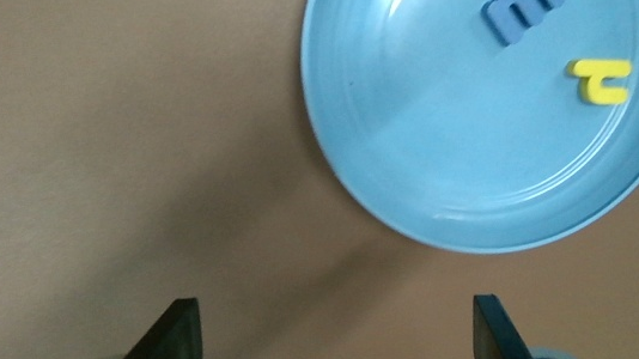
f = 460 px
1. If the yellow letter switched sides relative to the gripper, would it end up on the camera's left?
yes
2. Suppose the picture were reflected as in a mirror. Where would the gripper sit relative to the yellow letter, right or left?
right
